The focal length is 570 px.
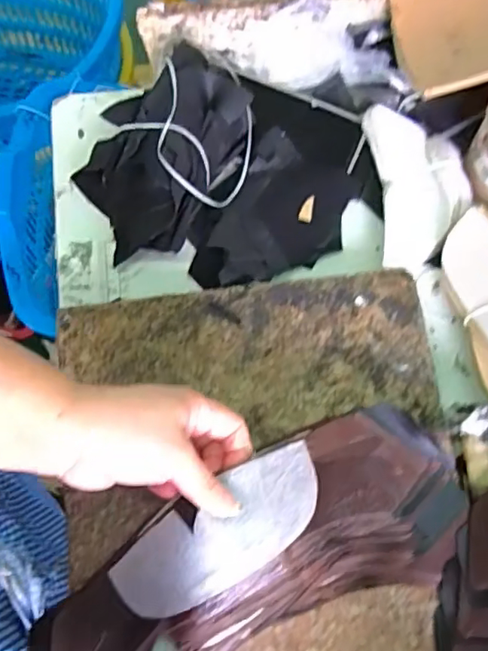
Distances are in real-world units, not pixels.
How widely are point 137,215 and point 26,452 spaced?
252mm

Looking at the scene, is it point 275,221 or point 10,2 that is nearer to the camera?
point 275,221

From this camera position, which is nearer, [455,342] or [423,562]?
[423,562]

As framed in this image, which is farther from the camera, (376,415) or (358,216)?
(358,216)

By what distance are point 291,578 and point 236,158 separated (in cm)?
37.1

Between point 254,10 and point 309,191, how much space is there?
0.15 metres

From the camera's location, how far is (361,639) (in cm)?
38.0

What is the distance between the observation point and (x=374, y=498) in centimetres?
37.6

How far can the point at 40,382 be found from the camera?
1.011 ft

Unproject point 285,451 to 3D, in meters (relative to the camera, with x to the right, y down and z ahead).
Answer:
(0.028, 0.083, 0.366)

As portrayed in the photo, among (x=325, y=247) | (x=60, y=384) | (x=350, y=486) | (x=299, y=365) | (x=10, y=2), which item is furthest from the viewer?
(x=10, y=2)

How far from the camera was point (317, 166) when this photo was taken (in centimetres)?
53.3

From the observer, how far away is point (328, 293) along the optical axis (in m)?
0.48

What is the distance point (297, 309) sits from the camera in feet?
1.55

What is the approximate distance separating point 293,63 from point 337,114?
6.0cm

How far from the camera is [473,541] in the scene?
0.39 metres

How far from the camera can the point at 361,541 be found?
1.208 ft

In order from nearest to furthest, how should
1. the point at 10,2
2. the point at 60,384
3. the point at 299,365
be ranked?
1. the point at 60,384
2. the point at 299,365
3. the point at 10,2

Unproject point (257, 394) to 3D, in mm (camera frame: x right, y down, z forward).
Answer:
(12, 56, 450)

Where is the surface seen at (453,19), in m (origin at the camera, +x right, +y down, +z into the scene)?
(0.184, -0.261, 0.519)

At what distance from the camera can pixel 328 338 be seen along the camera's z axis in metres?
0.46

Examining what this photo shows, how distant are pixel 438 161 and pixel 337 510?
0.31 meters

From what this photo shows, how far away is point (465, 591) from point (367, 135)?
1.229 ft
